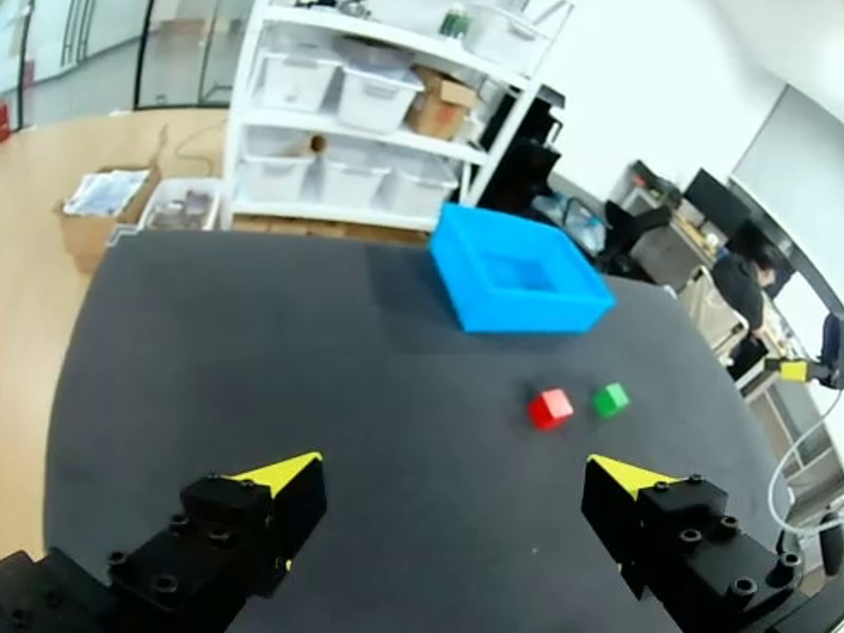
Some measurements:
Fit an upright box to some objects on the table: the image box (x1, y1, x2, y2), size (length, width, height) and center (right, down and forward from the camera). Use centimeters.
1. red cube: [529, 390, 573, 431], [3.4, 3.2, 2.7], [12.9, 9.9, 34.5] cm

